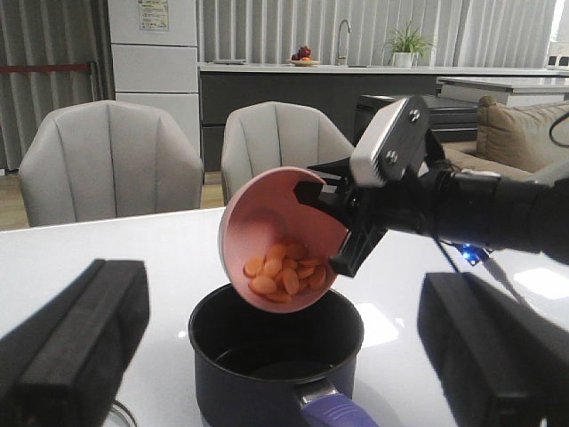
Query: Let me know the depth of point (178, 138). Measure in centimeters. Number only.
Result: 130.0
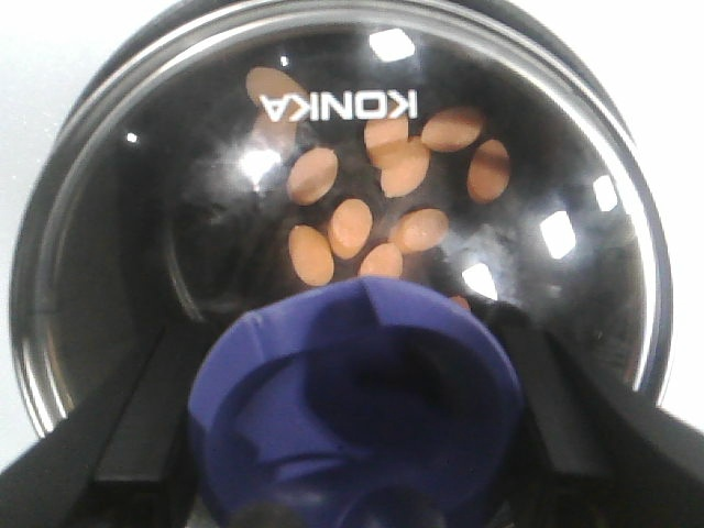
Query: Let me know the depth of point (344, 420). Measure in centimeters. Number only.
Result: 8.8
